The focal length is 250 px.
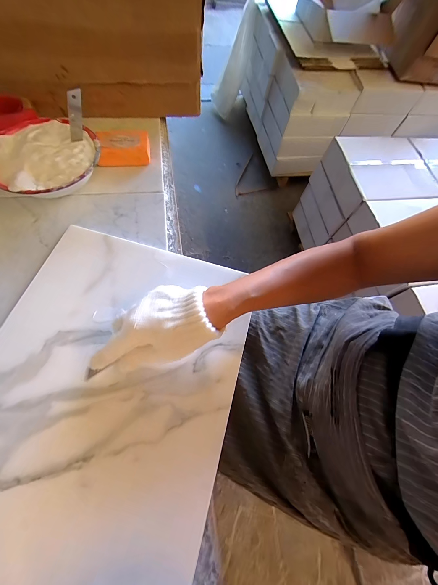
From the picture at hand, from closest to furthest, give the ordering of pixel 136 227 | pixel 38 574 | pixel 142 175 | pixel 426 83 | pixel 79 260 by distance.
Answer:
pixel 38 574 → pixel 79 260 → pixel 136 227 → pixel 142 175 → pixel 426 83

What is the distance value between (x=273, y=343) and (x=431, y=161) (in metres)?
1.002

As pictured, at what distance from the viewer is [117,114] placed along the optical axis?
0.503 meters

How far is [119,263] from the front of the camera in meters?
0.362

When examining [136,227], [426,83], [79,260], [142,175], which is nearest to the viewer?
[79,260]

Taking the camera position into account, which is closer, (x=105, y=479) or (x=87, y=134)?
(x=105, y=479)

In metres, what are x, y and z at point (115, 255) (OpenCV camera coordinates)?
(-0.155, -0.056, 0.367)

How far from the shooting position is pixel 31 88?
1.460 feet

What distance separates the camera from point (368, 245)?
0.904 feet

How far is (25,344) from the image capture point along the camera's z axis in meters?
0.315

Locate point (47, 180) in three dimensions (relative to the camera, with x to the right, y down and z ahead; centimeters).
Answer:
(-26.7, -17.5, 37.5)

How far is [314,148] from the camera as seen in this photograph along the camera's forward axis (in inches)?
48.71

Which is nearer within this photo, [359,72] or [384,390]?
[384,390]

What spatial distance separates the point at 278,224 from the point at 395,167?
0.566 metres

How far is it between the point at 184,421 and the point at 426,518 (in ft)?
0.748

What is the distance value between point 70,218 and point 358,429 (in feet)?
1.638

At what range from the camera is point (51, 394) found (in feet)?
0.965

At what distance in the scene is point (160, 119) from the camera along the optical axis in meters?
0.521

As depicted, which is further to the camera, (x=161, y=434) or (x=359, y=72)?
(x=359, y=72)

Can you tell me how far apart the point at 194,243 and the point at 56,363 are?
1.045 m

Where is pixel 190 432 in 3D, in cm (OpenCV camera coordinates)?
(-3.3, 16.1, 29.2)

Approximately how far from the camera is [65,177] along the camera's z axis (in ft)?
1.241

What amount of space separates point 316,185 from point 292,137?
354 mm
